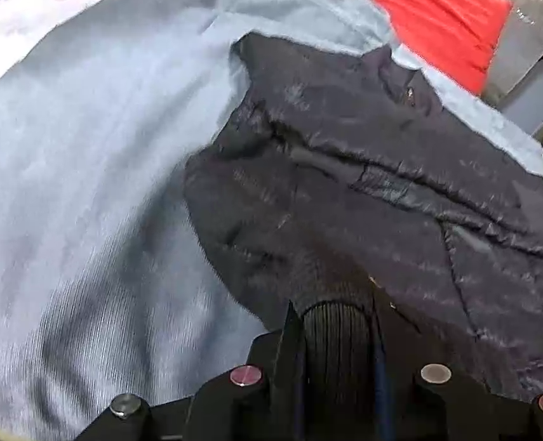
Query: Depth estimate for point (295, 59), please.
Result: 44.3 cm
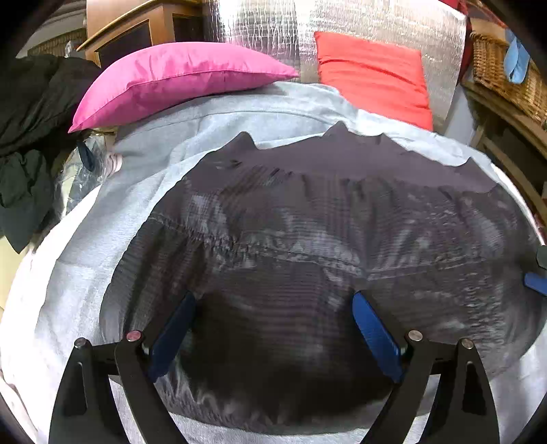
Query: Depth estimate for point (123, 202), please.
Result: 26.9 cm
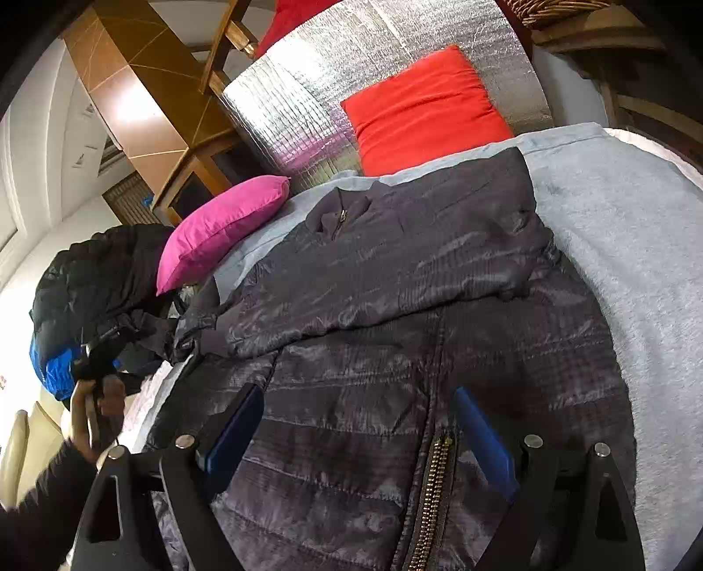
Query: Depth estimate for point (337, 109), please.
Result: 73.4 cm
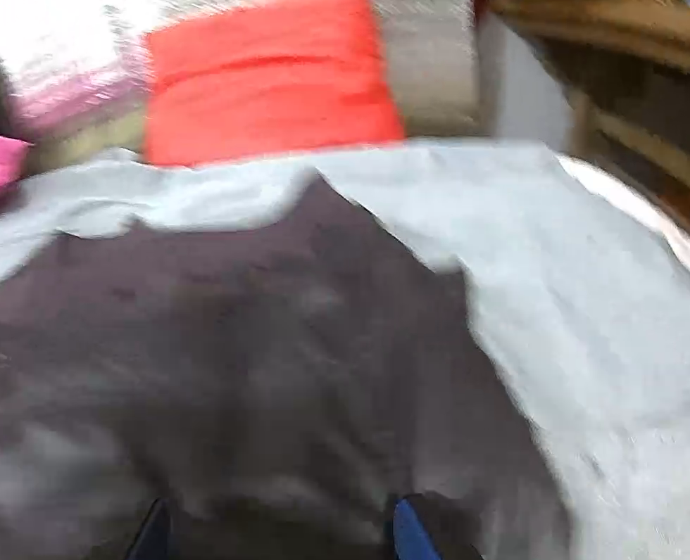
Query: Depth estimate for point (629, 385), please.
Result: 21.4 cm
